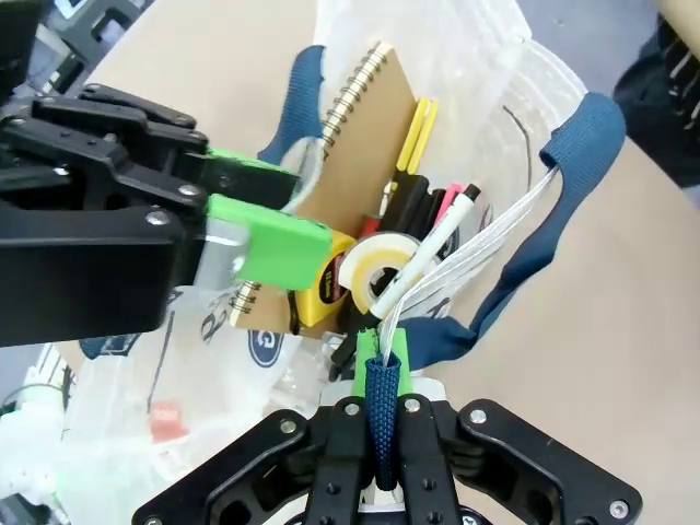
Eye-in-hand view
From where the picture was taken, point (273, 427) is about 3.8 in away.
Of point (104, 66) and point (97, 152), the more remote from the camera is point (104, 66).
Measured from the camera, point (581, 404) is 13.2 in away.
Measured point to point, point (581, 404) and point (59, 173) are 17.0 in apart.
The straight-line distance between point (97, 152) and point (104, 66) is 18.1 in.
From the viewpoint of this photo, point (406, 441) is 3.6 in away.
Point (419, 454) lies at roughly 3.3 in from the camera.
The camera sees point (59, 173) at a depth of 3.4 in.
